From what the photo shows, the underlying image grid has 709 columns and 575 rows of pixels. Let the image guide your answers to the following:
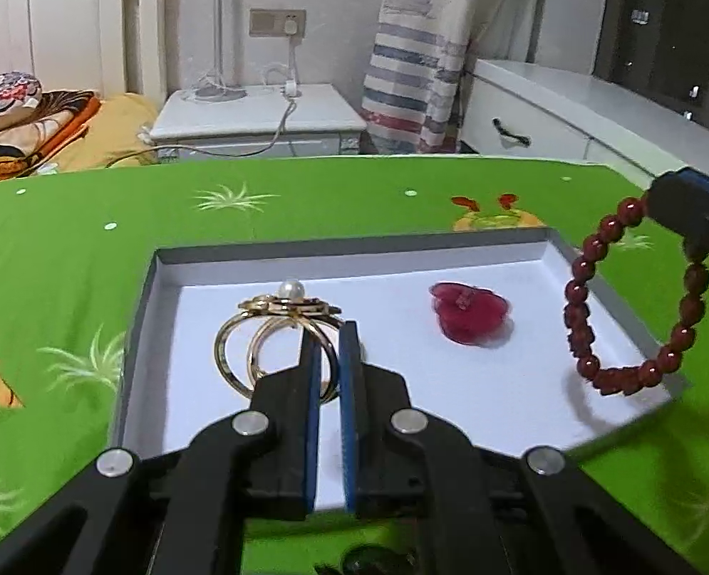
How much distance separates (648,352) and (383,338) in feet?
0.551

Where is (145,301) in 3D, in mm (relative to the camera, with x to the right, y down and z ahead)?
(-113, 10, 221)

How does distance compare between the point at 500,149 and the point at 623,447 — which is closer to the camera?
the point at 623,447

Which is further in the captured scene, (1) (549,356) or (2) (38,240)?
(2) (38,240)

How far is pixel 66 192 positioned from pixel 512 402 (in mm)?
416

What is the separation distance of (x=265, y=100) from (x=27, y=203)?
0.884 m

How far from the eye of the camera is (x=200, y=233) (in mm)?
325

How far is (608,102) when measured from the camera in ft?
2.122

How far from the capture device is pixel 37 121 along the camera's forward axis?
31.33 inches

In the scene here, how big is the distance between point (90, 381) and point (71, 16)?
50.09 inches

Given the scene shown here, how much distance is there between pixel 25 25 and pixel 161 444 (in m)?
1.395

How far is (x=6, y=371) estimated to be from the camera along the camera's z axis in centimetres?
19.5

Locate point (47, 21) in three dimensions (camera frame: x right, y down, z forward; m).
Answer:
(-0.907, -0.754, 0.880)

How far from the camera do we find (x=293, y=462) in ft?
0.258

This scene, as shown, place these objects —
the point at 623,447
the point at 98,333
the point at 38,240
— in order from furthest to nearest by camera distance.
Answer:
1. the point at 38,240
2. the point at 98,333
3. the point at 623,447

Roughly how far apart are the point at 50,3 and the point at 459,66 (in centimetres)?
116.9

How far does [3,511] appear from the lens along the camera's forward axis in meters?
0.135

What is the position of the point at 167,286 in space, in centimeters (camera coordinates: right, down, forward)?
(-11.7, 0.1, 25.9)

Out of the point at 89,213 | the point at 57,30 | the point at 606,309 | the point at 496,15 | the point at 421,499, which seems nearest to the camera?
the point at 421,499

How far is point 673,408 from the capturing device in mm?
220

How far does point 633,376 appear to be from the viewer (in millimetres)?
150

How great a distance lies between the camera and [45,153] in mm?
774

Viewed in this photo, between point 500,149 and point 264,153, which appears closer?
point 500,149
